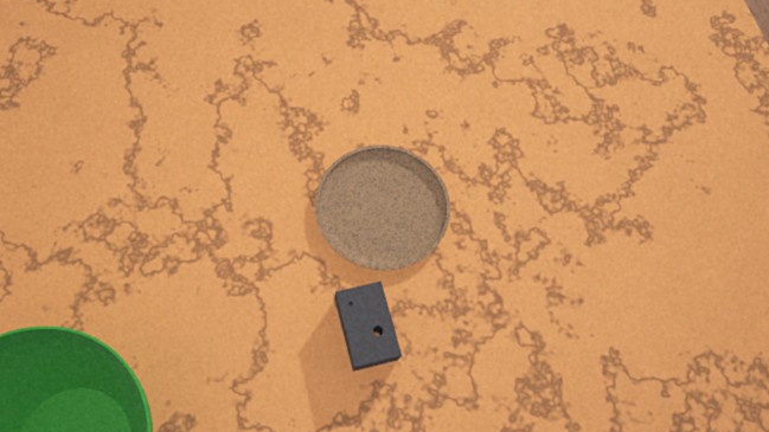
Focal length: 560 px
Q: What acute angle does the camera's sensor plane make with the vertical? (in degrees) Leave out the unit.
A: 67
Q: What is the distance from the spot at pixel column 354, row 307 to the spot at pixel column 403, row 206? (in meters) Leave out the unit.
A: 0.12
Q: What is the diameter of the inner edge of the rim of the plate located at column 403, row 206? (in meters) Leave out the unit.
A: 0.12
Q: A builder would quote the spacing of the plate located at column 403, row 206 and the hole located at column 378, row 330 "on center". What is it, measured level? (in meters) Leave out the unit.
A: 0.13
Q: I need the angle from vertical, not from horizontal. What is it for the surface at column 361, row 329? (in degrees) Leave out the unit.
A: 90
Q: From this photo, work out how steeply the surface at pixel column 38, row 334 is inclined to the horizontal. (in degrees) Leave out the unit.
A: 76
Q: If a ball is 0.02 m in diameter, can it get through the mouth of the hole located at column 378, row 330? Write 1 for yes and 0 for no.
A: 0
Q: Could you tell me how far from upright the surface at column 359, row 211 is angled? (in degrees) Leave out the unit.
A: 90
